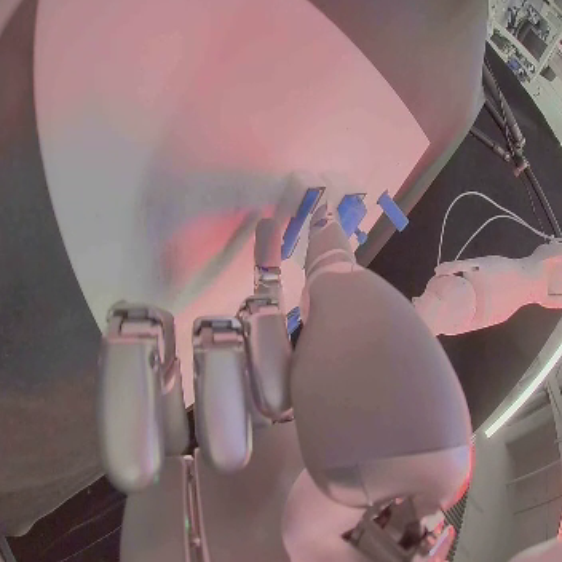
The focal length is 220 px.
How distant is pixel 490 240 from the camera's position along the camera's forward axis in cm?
49.4

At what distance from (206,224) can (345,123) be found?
94mm

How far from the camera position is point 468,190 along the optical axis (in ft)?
1.67

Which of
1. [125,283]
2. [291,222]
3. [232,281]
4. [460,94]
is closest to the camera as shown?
[125,283]

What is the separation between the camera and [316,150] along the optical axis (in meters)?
0.12

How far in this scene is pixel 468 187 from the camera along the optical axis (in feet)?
1.66

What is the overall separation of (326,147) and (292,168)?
0.03 metres

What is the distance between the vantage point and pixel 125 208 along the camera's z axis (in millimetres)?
65

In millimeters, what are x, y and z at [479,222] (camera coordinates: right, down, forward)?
(648, -166, 507)

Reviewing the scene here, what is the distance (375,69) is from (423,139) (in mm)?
199

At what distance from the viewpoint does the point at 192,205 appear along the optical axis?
0.09 meters

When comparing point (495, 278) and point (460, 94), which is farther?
point (495, 278)

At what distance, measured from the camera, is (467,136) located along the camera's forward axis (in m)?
0.47

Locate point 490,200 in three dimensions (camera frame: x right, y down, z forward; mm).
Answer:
(662, -221, 461)

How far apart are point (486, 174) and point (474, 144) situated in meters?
0.09

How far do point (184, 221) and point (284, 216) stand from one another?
63mm

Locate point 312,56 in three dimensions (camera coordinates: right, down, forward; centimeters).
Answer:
(1.1, -7.6, 7.2)

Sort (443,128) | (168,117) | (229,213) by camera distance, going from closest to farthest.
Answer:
(168,117) → (229,213) → (443,128)

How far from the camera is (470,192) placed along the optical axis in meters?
0.50

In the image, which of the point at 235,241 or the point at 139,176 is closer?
the point at 139,176

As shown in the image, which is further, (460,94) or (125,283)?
(460,94)

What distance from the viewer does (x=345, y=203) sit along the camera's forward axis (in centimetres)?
14.0

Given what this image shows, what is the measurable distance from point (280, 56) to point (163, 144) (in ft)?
0.16
